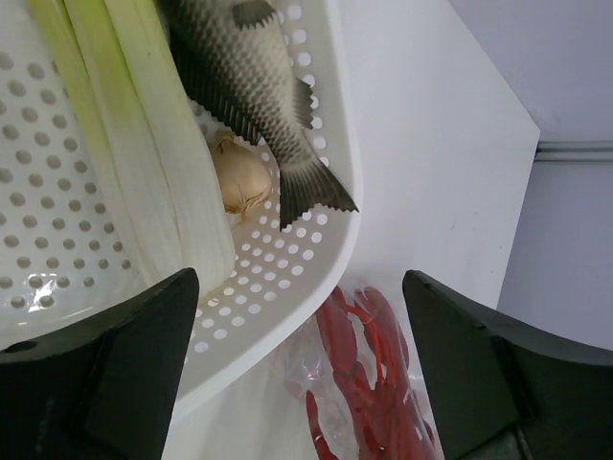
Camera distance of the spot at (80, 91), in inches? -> 7.0 inches
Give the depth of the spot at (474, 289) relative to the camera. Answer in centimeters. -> 55.5 centimeters
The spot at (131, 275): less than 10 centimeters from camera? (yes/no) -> No
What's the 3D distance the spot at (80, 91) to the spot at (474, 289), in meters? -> 0.542 meters
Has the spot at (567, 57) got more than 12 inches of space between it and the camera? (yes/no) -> Yes
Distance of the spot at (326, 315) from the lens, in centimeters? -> 31.9 centimeters
